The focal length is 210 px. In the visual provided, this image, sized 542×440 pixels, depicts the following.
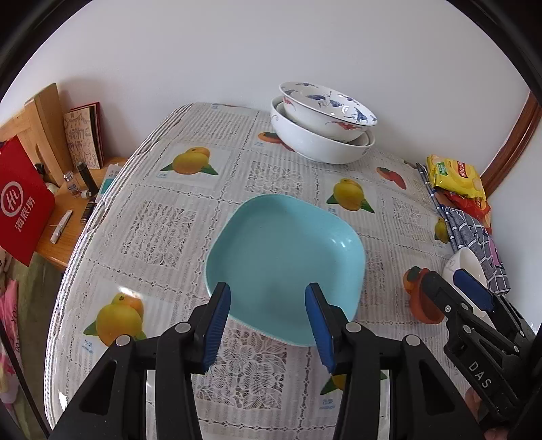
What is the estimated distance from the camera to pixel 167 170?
26.9 cm

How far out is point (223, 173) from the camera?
0.283 metres

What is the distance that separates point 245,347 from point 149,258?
0.443 ft

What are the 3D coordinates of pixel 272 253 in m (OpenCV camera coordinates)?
(0.005, 0.019, 0.219)

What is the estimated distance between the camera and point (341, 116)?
0.360m

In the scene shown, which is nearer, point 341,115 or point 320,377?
point 320,377

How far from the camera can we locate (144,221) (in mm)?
220

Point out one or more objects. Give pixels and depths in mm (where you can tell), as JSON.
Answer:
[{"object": "teal square plate", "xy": [285, 257], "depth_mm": 220}, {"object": "red bag", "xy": [20, 203]}]

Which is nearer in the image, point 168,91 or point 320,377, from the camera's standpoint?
point 320,377

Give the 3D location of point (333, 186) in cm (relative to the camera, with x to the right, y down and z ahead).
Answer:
(10.1, -7.6, 30.4)

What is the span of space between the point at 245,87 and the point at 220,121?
11.3 cm

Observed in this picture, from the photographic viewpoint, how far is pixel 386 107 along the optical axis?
36.7 cm

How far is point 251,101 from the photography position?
1.324ft

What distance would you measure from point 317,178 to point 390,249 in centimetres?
15.7

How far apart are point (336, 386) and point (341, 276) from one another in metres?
0.119

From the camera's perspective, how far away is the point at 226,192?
264 mm

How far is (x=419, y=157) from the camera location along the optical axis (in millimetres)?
449

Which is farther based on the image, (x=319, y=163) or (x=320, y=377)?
(x=319, y=163)
